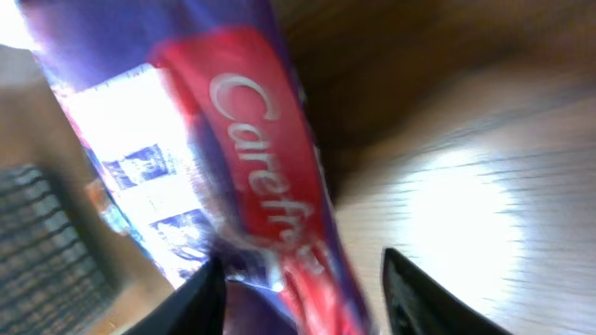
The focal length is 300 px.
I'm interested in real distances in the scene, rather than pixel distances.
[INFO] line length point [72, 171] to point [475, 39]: 58 centimetres
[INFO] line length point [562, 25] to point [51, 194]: 76 centimetres
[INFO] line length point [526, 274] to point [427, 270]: 5 centimetres
